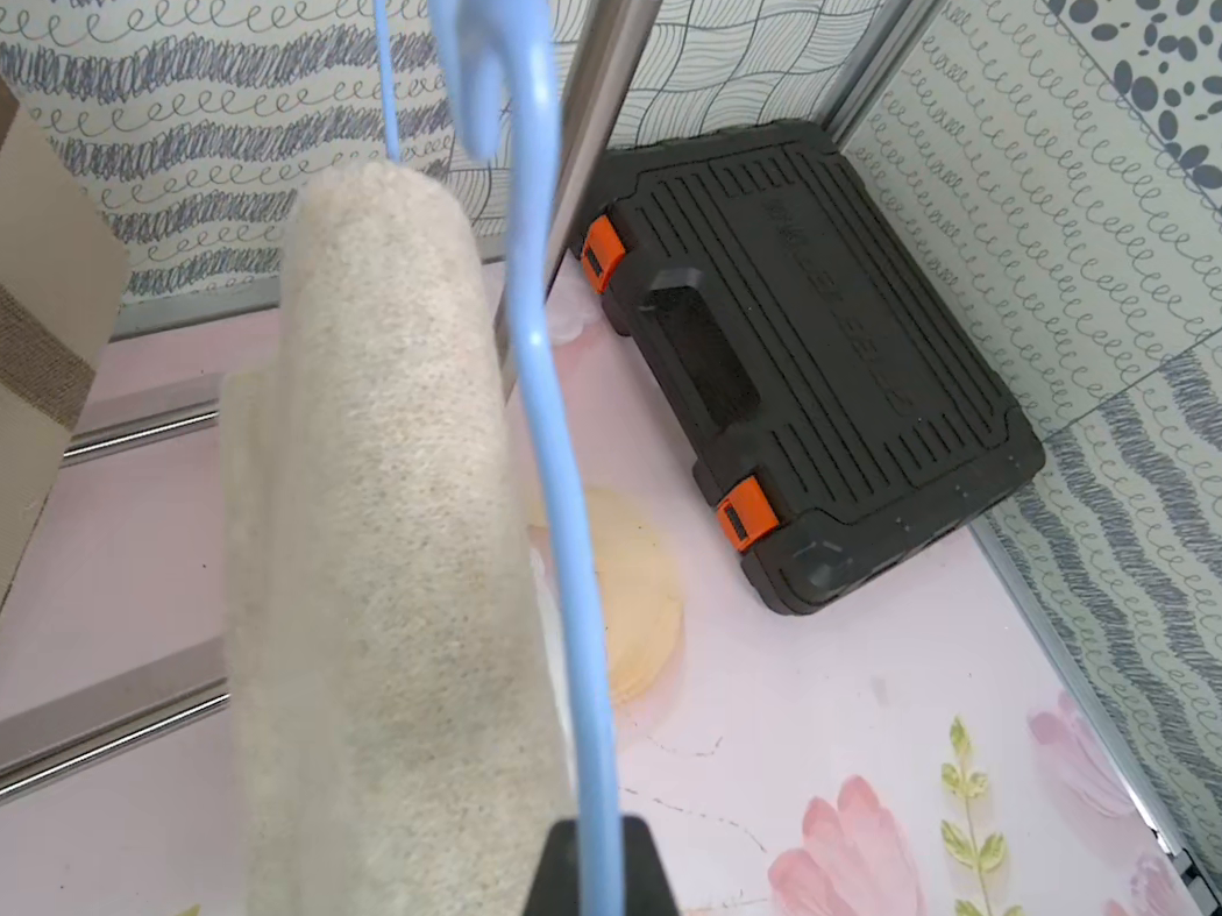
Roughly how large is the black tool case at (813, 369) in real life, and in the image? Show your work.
Real size ≈ 36.5 cm
Edges: (683, 141), (916, 550)
Apparent size = √((916 − 683)² + (550 − 141)²) = 471 px
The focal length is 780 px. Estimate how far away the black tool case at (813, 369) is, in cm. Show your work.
Distance from the camera = focal length × real size / apparent size = 780 × 36.5 / 471 = 60.4 cm
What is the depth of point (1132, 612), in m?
0.647
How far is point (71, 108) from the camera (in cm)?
41.6
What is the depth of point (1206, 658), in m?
0.603
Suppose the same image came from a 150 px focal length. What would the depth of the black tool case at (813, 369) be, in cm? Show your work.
Distance from the camera = focal length × real size / apparent size = 150 × 36.5 / 471 = 11.6 cm
